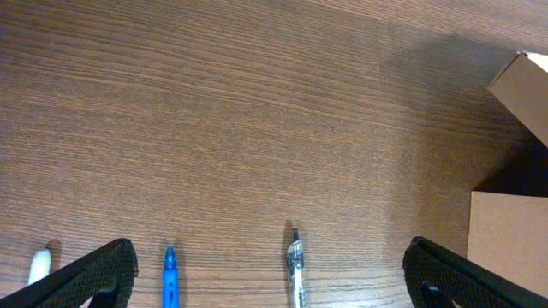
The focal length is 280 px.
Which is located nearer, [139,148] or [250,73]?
[139,148]

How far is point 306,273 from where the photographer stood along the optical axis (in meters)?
0.244

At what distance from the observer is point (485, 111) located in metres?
0.291

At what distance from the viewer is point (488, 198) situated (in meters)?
0.262

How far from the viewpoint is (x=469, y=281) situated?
65 mm

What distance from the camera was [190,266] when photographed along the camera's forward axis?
0.226 m

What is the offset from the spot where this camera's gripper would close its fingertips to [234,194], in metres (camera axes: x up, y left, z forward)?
(0.000, 0.033, 0.141)

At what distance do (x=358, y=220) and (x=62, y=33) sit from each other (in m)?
0.294

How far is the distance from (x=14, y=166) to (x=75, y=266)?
198 mm

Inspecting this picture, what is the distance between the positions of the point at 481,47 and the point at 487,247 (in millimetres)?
207

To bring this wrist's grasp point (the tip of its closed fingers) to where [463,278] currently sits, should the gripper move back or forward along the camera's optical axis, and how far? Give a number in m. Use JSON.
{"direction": "back", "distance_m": 0.028}

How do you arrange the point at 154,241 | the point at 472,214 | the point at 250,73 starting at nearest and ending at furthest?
1. the point at 154,241
2. the point at 250,73
3. the point at 472,214

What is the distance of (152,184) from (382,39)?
0.824ft

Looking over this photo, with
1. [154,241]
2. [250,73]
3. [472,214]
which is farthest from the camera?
[472,214]

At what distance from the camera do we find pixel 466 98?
0.942 ft

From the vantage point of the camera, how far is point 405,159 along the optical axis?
0.269 m

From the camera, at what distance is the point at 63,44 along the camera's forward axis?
0.714 feet

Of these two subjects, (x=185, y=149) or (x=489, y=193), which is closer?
(x=185, y=149)

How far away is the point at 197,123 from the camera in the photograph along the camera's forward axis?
234 mm

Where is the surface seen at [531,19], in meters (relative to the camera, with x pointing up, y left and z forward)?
(0.152, -0.288, 0.310)

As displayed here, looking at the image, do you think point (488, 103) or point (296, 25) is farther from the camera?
point (488, 103)

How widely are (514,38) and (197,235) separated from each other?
38.9 centimetres

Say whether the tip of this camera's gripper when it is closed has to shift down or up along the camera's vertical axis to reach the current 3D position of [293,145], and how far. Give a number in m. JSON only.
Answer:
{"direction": "up", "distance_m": 0.042}

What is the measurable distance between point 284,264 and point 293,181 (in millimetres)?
72

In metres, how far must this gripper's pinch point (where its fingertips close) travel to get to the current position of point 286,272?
0.161

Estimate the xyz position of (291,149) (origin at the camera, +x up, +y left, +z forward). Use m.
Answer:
(0.005, -0.015, 0.248)

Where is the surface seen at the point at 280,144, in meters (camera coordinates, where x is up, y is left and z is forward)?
(0.009, -0.005, 0.246)
